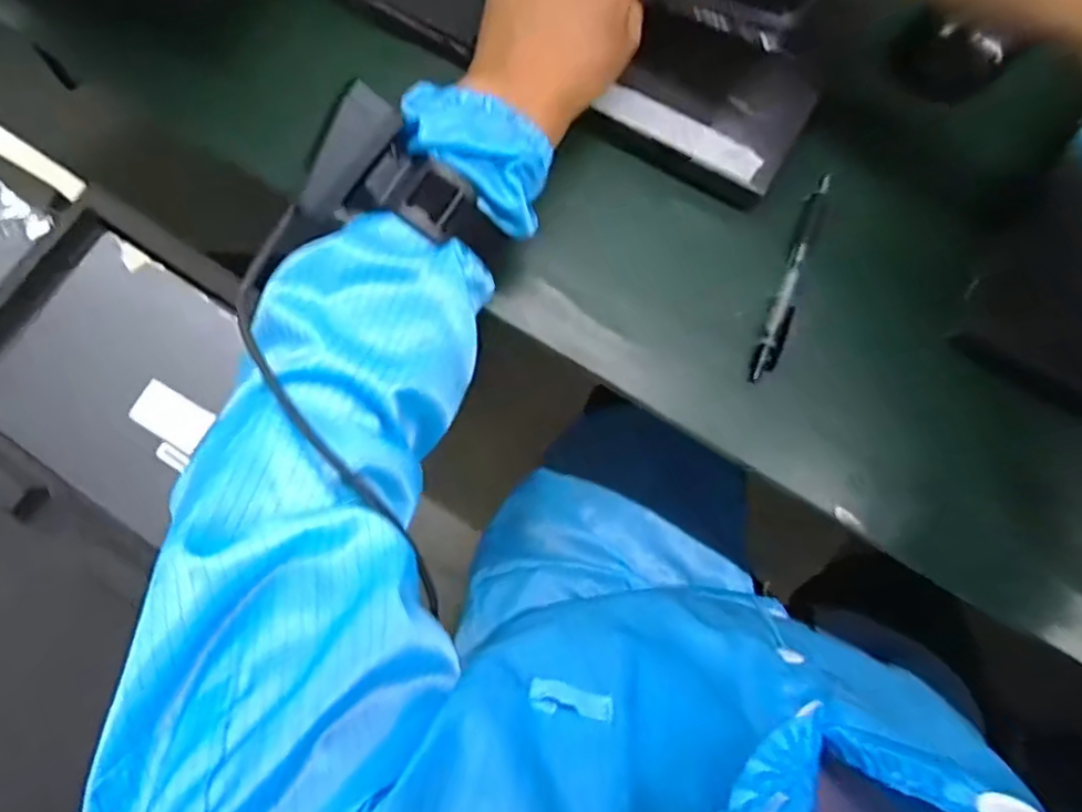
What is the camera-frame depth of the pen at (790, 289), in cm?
44.1
